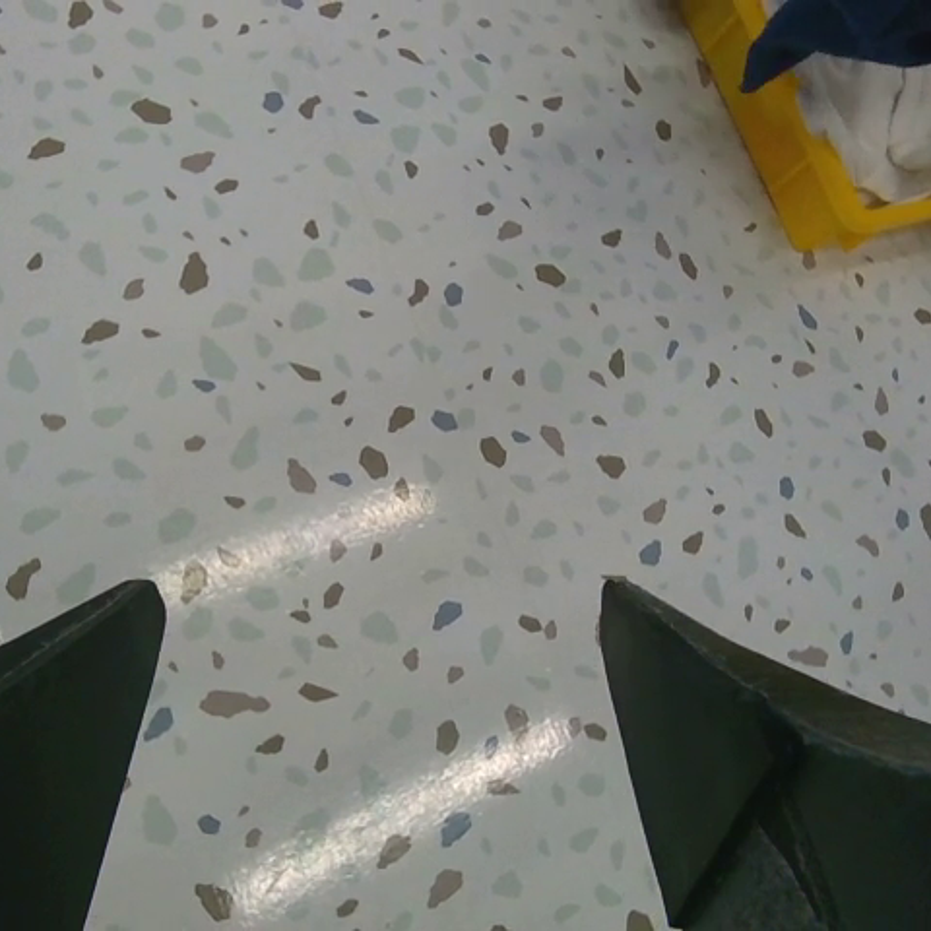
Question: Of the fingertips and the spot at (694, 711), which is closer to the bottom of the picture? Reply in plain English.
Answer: The spot at (694, 711) is closer to the bottom edge than the fingertips.

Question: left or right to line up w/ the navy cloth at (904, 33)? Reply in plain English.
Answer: In this image, the navy cloth at (904, 33) sits on the gripper's right.

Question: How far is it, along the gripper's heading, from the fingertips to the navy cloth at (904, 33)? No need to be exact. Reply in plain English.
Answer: Counting only the direction the gripper points, the navy cloth at (904, 33) is ahead of the jaw tips by 32 cm.

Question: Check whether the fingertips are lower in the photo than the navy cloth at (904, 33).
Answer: Yes.

